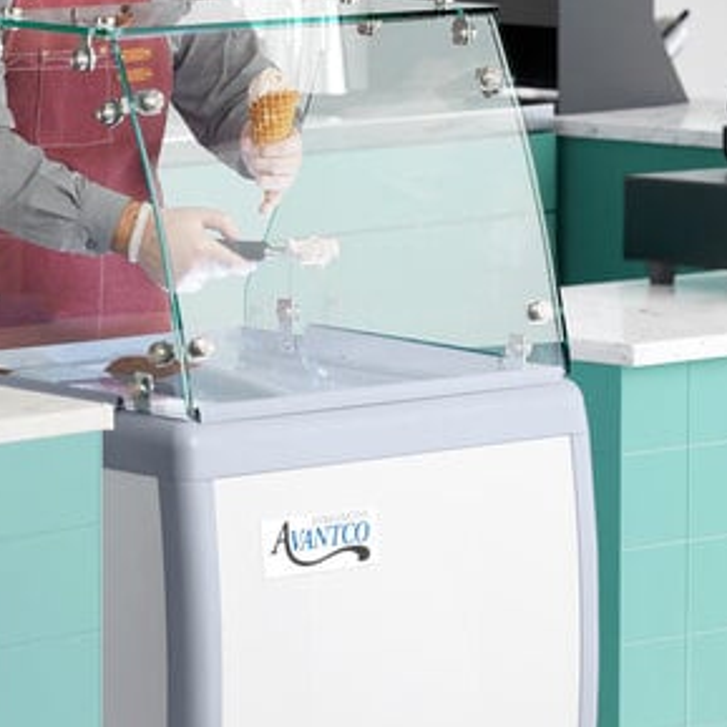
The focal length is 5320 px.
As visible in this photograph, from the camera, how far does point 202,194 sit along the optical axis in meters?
5.74

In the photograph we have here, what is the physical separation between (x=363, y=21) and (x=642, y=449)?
2.00 feet

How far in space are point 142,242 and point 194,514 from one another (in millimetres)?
335

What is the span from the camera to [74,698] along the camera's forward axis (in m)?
5.45

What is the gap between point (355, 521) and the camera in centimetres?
566

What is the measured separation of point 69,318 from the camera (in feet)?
19.1

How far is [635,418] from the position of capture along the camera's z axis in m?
6.13

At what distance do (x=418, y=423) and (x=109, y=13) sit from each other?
0.55m

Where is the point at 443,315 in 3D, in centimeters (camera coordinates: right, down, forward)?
(9, -5, 592)

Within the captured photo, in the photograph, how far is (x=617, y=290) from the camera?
6.70 meters

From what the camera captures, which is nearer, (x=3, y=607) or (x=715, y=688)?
(x=3, y=607)

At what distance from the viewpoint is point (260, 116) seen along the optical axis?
5.86 m

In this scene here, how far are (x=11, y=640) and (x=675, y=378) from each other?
3.70 feet

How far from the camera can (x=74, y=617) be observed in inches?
214

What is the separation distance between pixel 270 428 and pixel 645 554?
2.48ft

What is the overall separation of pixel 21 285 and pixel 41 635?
58 cm

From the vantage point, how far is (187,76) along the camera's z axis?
19.6 feet

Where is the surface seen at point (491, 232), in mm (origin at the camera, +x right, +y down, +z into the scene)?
(142, -145, 5896)

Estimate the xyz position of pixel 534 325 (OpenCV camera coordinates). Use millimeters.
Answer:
(191, -42, 5934)
